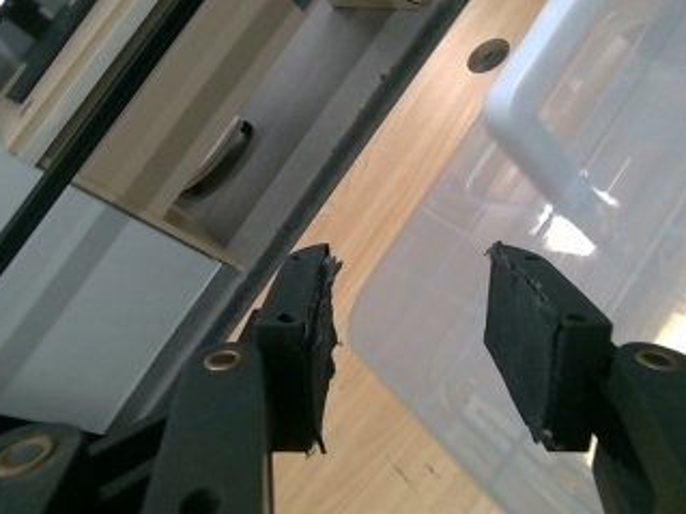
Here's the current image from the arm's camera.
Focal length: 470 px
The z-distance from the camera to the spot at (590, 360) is 7.2 centimetres.
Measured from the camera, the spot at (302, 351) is 7.4 centimetres away.
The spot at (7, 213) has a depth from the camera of 120.2 centimetres.
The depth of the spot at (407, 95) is 57.6 centimetres.
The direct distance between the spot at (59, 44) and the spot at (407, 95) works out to 123.8 centimetres.
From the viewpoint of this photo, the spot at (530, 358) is 8.3 centimetres away.
